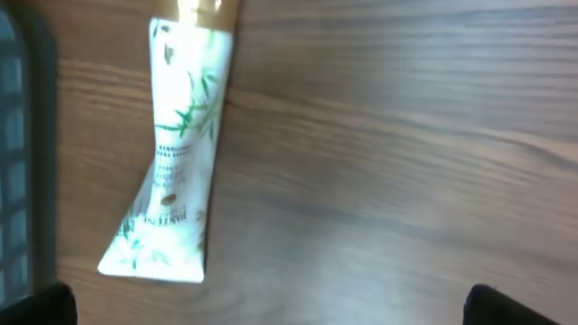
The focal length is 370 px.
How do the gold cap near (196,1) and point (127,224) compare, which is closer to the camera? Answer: gold cap near (196,1)
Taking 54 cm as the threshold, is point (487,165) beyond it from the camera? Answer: no
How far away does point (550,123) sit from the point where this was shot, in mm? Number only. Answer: 225
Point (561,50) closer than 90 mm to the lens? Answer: no
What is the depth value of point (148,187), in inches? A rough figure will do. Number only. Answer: 9
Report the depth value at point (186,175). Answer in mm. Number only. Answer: 230
